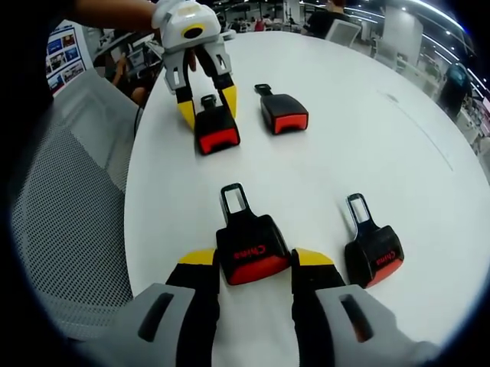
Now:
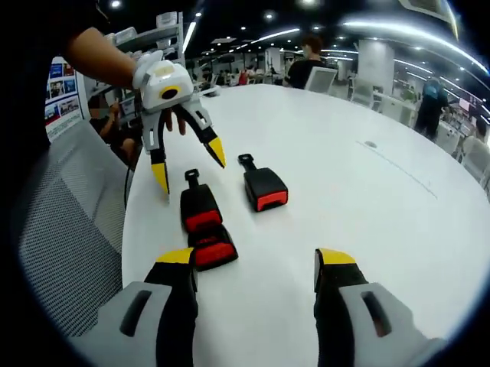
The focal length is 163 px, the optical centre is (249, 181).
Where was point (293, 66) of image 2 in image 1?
[313, 16]
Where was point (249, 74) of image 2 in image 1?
[266, 23]
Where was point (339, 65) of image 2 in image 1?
[363, 25]
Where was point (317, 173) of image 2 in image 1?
[337, 109]
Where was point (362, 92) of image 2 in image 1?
[386, 55]
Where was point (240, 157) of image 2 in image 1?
[256, 86]
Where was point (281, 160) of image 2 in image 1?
[300, 93]
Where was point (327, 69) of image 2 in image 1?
[350, 23]
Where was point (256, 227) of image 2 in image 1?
[273, 148]
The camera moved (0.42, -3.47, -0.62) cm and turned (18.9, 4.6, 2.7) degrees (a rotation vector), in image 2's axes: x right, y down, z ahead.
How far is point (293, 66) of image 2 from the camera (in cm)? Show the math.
Match in image 1: (313, 16)
Lens distortion: too large to triangulate
Estimated depth ≈ 127.1 cm
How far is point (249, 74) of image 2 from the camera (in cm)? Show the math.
Match in image 1: (266, 23)
Lens distortion: too large to triangulate
Estimated depth ≈ 482.1 cm
